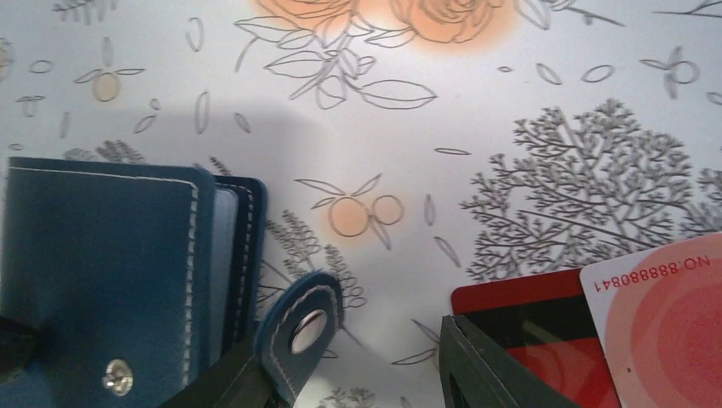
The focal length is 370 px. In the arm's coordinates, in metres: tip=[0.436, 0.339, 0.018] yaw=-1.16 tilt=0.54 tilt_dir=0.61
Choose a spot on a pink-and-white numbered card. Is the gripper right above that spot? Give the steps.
Pink-and-white numbered card: pixel (673, 332)
Where the gripper would land: (372, 332)
Error right in the image: about 0.075 m
Error up in the image: about 0.001 m
Image right, in the arm's axes = (cos(yaw), sin(yaw)) = (cos(-1.16), sin(-1.16)) = (0.399, -0.917)
Image up, in the arm's axes = (-sin(yaw), cos(yaw)) = (0.917, 0.399)
Move = error right * image right + error up * image up = 0.075 * (0.399, -0.917) + 0.001 * (0.917, 0.399) = (0.031, -0.068) m
New position = tip + move = (0.436, 0.339) + (0.031, -0.068) = (0.467, 0.271) m
Length of the move = sqrt(0.031^2 + (-0.068)^2) = 0.075 m
Lined up (within 0.02 m)? 0.075 >= 0.02, so no
